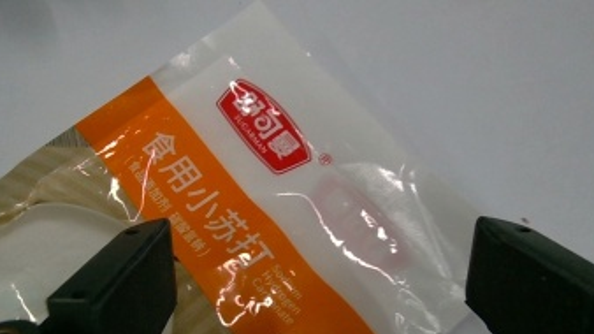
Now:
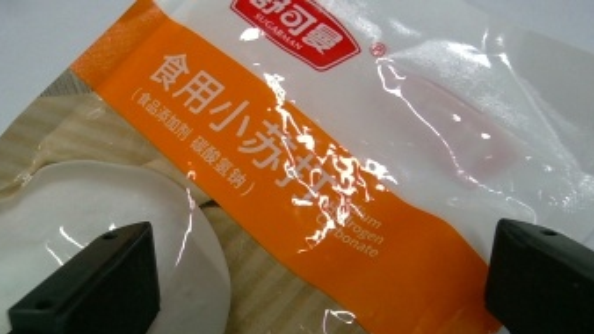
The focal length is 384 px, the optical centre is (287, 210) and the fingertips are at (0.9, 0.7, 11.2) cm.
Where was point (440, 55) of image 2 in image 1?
[370, 174]
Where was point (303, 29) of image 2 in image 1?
[270, 133]
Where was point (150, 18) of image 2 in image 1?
[149, 97]
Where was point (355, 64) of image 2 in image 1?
[305, 170]
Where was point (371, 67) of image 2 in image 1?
[317, 174]
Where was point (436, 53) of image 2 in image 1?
[367, 172]
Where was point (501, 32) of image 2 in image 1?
[413, 168]
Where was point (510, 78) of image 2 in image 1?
[415, 202]
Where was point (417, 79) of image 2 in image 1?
[350, 189]
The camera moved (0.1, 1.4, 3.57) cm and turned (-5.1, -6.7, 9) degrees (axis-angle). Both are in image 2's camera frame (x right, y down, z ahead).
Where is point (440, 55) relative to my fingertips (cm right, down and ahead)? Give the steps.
Match in image 1: (370, 174)
Lens distortion: small
Corrected for the turn = (370, 174) rotated by (5.1, 6.7, -9) degrees = (410, 121)
Parallax in y = 121 − 55 = 66 px
Pixels from centre = 121 − 210 = -89 px
Depth = (focal length × move down − pixels from centre × move ahead) ÷ parallax = (384 × 1.4 − (-89) × 3.57) ÷ 66 = (537.6 − (-317.73)) ÷ 66 = 855.33 ÷ 66 = 13.0 cm
Right of the camera = (x − centre x) × depth ÷ focal length = (440 − 287) × 13.0 ÷ 384 = 5.2 cm
Down from the camera = (y − centre y) × depth ÷ focal length = (55 − 210) × 13.0 ÷ 384 = -5.2 cm
From the fingertips = (right, down, depth) − fingertips = (5.2, -5.2, 13.0) − (0.9, 0.7, 11.2) = (4.3, -5.9, 1.8) cm
Would the fingertips close on that exact spot? no
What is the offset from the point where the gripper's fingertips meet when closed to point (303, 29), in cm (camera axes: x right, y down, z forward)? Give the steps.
Match in image 1: (270, 133)
Lens distortion: small
Corrected for the turn = (270, 133) rotated by (5.1, 6.7, -9) degrees = (300, 97)
Parallax in y = 97 − 29 = 68 px
Pixels from centre = 97 − 210 = -113 px
Depth = (focal length × move down − pixels from centre × move ahead) ÷ parallax = (384 × 1.4 − (-113) × 3.57) ÷ 68 = (537.6 − (-403.41)) ÷ 68 = 941.01 ÷ 68 = 13.8 cm
Right of the camera = (x − centre x) × depth ÷ focal length = (303 − 287) × 13.8 ÷ 384 = 0.6 cm
Down from the camera = (y − centre y) × depth ÷ focal length = (29 − 210) × 13.8 ÷ 384 = -6.5 cm
From the fingertips = (right, down, depth) − fingertips = (0.6, -6.5, 13.8) − (0.9, 0.7, 11.2) = (-0.3, -7.2, 2.6) cm
Would the fingertips close on that exact spot? no
